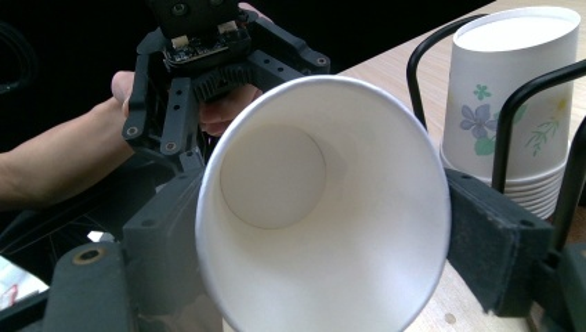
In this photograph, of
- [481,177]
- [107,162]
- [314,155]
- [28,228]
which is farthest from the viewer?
[28,228]

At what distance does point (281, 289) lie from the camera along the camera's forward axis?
94 mm

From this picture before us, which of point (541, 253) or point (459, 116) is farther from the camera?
point (459, 116)

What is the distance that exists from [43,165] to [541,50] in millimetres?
443

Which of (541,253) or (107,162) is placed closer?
(541,253)

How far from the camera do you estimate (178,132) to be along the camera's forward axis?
0.468 feet

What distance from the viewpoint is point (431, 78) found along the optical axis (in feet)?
1.322

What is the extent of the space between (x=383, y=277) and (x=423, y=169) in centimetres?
3.5

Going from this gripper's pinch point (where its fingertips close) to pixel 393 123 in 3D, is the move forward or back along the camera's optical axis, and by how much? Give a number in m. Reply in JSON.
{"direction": "back", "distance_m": 0.029}

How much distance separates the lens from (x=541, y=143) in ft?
0.532

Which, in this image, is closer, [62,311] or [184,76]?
[62,311]

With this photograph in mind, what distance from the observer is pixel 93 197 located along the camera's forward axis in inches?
15.20

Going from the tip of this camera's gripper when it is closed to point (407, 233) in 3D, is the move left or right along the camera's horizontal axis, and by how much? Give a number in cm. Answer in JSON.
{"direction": "right", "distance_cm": 2.6}

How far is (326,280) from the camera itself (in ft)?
0.325

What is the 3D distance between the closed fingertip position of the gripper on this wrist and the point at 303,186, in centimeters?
2.7

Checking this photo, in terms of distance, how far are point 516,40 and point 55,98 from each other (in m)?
1.009

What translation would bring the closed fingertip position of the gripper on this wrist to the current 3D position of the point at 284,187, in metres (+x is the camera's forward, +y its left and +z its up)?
(0.025, 0.013, -0.003)

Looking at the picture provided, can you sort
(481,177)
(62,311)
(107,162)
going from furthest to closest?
(107,162) > (481,177) > (62,311)

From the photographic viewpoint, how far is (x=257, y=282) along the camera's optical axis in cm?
9.2

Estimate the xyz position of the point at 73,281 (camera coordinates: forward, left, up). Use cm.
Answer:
(5.5, 4.0, -2.1)

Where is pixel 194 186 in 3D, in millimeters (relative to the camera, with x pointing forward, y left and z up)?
(82, 27, -6)

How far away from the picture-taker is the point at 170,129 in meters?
0.144

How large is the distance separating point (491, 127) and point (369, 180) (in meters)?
0.103

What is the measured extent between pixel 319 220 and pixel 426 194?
5.9cm

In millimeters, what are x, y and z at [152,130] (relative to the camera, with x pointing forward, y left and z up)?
(150, 70, 17)

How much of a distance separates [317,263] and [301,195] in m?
0.038

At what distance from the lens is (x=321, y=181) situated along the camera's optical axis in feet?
0.458
